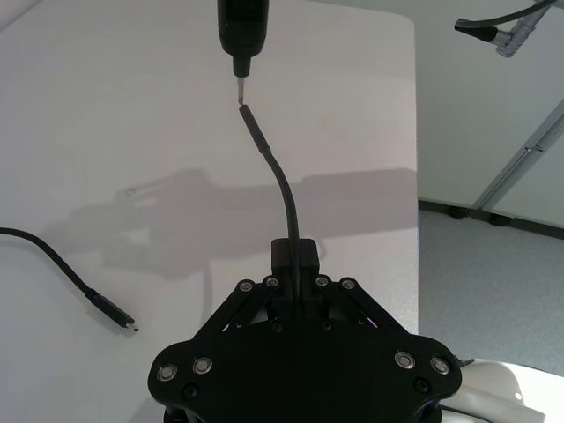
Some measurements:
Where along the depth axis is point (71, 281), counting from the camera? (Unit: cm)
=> 23.8 cm
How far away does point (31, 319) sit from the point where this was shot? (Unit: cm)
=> 22.1 cm
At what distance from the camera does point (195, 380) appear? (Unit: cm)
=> 9.7 cm
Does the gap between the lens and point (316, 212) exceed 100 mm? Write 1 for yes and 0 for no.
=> 1
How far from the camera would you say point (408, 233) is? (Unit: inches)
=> 11.2 in
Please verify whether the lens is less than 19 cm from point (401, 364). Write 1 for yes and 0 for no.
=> 1
